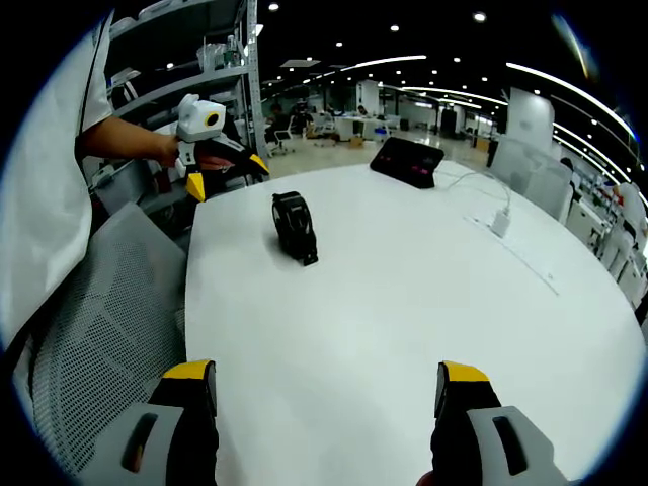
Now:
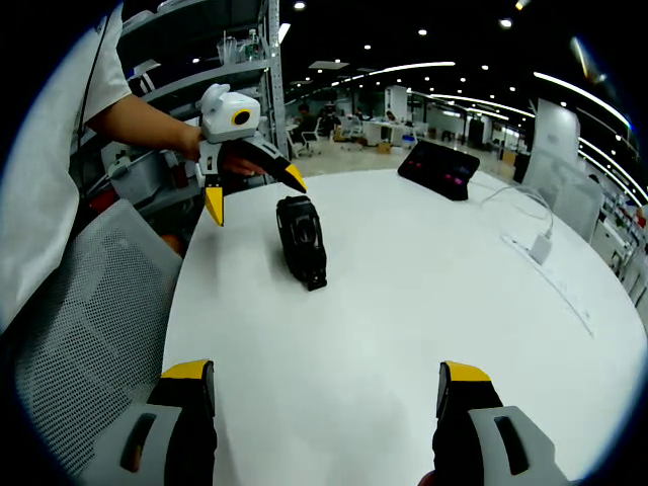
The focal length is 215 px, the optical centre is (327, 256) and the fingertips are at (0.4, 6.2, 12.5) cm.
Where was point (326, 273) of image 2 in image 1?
[317, 251]
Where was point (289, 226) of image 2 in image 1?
[285, 214]
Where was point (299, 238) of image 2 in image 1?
[294, 224]
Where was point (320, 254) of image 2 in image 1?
[311, 237]
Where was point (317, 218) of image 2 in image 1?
[307, 208]
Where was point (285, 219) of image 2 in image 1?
[281, 210]
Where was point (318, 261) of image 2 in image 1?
[310, 243]
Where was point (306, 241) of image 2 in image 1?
[300, 226]
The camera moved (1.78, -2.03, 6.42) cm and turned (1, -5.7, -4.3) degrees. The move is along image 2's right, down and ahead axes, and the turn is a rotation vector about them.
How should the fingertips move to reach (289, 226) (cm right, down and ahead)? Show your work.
Same point in image 1: (285, 214)
Lens distortion: small
Corrected for the turn = (285, 214) rotated by (-1, 5.7, 4.3) degrees = (310, 216)
Parallax in x = 310 - 289 = 21 px
Pixels from centre = 310 - 327 = -17 px
Depth = (focal length * move right - pixels from centre * move ahead) / parallax = (215 * 1.78 - (-17) * 6.42) / 21 = (382.7 - (-109.14)) / 21 = 491.84 / 21 = 23.4 cm
Right of the camera = (x - centre x) * depth / focal length = (289 - 327) * 23.4 / 215 = -4.1 cm
Down from the camera = (y - centre y) * depth / focal length = (226 - 256) * 23.4 / 215 = -3.3 cm
Offset = (right, down, depth) - fingertips = (-4.1, -3.3, 23.4) - (0.4, 6.2, 12.5) = (-4.5, -9.5, 10.9) cm
Between the fingers? no
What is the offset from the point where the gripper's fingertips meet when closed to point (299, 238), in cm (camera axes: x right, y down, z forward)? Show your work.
Same point in image 1: (294, 224)
Lens distortion: small
Corrected for the turn = (294, 224) rotated by (-1, 5.7, 4.3) degrees = (318, 227)
Parallax in x = 318 - 299 = 19 px
Pixels from centre = 318 - 327 = -9 px
Depth = (focal length * move right - pixels from centre * move ahead) / parallax = (215 * 1.78 - (-9) * 6.42) / 19 = (382.7 - (-57.78)) / 19 = 440.48 / 19 = 23.2 cm
Right of the camera = (x - centre x) * depth / focal length = (299 - 327) * 23.2 / 215 = -3.0 cm
Down from the camera = (y - centre y) * depth / focal length = (238 - 256) * 23.2 / 215 = -1.9 cm
Offset = (right, down, depth) - fingertips = (-3.0, -1.9, 23.2) - (0.4, 6.2, 12.5) = (-3.4, -8.1, 10.7) cm
Between the fingers? no
